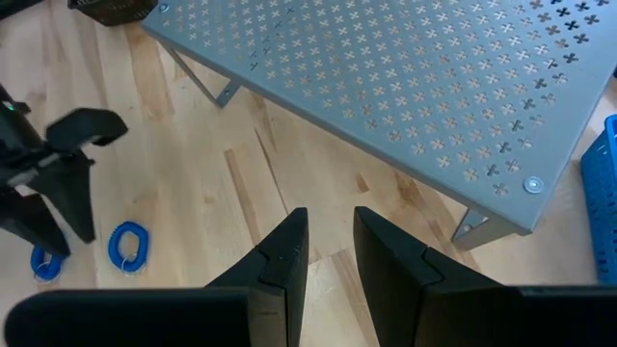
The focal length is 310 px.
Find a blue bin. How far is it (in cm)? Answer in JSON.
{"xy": [599, 160], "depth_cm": 27.4}
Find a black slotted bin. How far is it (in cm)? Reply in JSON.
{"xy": [108, 13], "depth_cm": 44.0}
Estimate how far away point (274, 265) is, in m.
0.066
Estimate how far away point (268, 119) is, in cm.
37.3
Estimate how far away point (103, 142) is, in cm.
28.3
